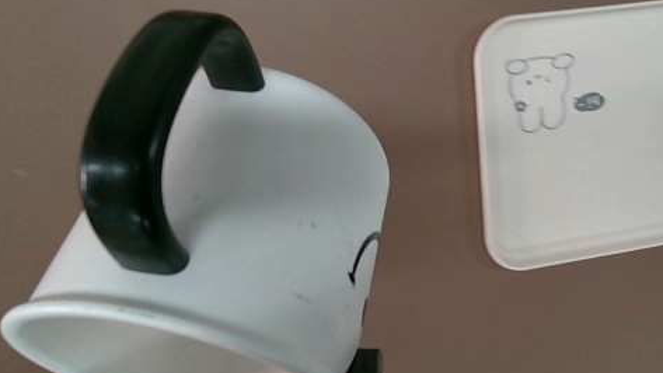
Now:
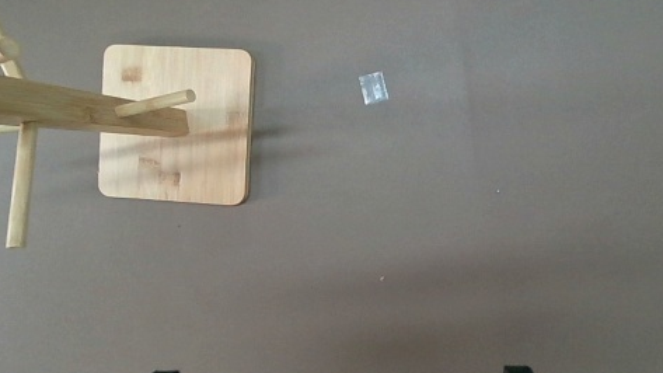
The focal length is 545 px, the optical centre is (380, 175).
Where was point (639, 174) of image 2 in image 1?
[360, 50]
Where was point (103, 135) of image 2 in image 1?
out of view
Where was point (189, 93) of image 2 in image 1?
out of view
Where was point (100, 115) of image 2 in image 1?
out of view
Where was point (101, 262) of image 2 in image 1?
out of view
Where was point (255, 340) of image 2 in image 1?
out of view
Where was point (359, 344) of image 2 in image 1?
out of view
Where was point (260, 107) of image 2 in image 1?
out of view
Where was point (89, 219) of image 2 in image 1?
out of view
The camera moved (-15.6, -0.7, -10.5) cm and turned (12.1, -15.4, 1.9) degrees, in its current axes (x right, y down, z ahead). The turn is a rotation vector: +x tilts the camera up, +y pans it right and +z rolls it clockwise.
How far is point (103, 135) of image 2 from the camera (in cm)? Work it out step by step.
Match in image 1: out of view, so can't triangulate
Estimated depth ≈ 57.5 cm
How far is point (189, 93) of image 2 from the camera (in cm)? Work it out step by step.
Match in image 1: out of view, so can't triangulate
Estimated depth ≈ 42.7 cm
